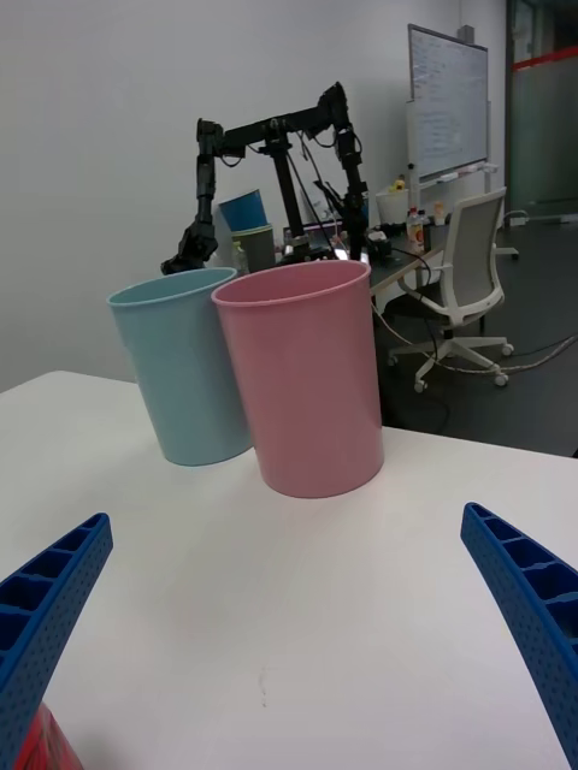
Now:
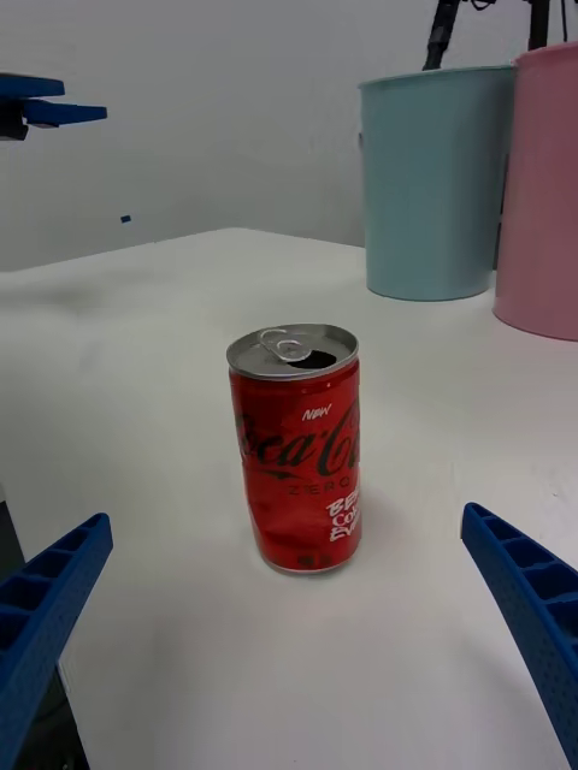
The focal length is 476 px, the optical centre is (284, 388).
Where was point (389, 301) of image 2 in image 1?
[178, 469]
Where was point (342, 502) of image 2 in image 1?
out of view
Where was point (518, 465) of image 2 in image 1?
[239, 673]
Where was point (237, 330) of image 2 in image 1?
[34, 540]
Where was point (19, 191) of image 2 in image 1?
out of view
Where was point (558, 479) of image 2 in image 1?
[264, 683]
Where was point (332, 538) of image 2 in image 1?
out of view
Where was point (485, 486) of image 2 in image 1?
[209, 709]
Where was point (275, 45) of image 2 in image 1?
[74, 174]
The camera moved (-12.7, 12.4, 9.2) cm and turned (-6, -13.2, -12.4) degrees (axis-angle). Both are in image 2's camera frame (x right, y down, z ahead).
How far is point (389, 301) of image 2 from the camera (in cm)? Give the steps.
In image 1: (178, 469)
Lens distortion: small
Corrected for the turn = (178, 469) rotated by (6, 13.2, 12.4) degrees = (280, 405)
Disparity in x = 280 - 389 = -109 px
Pixels from centre = 280 - 284 = -4 px
Depth = (focal length · move right - pixels from centre · move ahead) / disparity = (476 · (-12.7) - (-4) · 9.2) / (-109) = (-6045.2 - (-36.8)) / (-109) = -6008.4 / (-109) = 55.1 cm
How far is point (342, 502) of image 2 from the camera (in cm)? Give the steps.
In image 1: out of view, so can't triangulate
Depth ≈ 19.7 cm
